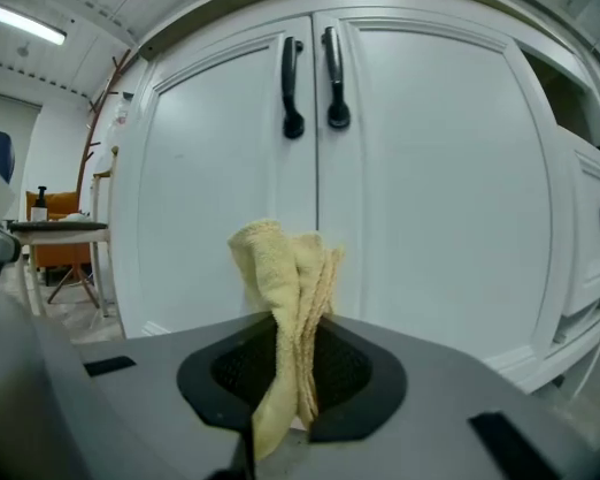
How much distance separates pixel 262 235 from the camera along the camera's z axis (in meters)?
0.103

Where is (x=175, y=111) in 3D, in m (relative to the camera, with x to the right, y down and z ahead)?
(-0.165, -0.167, 0.163)

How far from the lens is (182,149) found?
0.527 ft

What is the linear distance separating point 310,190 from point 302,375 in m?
0.133

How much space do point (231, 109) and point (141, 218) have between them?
18.1 cm

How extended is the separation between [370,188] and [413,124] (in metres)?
0.066

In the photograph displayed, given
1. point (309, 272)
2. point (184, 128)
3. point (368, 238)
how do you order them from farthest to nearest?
point (184, 128) > point (368, 238) > point (309, 272)

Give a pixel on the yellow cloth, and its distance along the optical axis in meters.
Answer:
(286, 282), 0.098 meters

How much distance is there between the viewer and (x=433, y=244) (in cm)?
11.2

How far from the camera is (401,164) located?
0.112m

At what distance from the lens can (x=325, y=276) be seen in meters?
0.099

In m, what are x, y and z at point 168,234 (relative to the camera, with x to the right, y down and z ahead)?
(-0.151, -0.005, 0.171)

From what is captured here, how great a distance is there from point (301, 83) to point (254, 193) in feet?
0.367

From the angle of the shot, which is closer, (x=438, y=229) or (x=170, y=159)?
(x=438, y=229)

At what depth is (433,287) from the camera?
0.374ft

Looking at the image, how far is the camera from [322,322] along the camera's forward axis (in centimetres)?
9.6

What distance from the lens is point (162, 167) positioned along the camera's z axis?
16.9 centimetres
